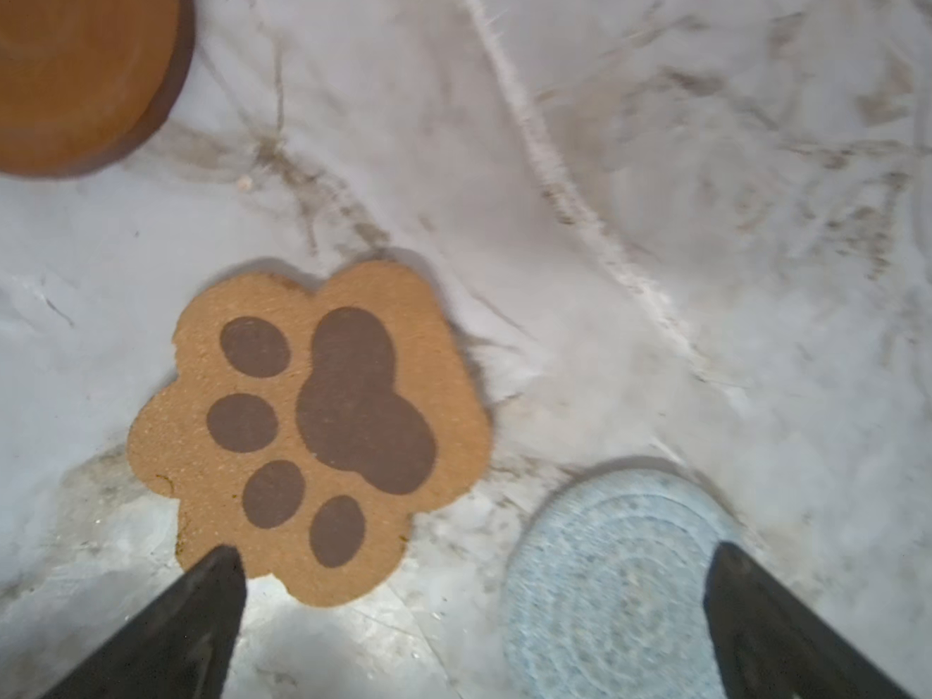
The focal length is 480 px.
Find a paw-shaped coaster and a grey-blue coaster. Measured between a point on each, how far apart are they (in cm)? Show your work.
Paw-shaped coaster: at (318, 427), depth ≈ 17.2 cm
Grey-blue coaster: at (609, 652), depth ≈ 18.8 cm
Difference in the image plane ≈ 14.1 cm
Depth difference = 18.8 - 17.2 = 1.6 cm
Distance = sqrt(difference in the image plane^2 + depth difference^2) = sqrt(14.1^2 + 1.6^2) = 14.2 cm
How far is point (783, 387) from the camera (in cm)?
19.5
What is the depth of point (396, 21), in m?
0.177
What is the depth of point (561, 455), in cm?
18.8
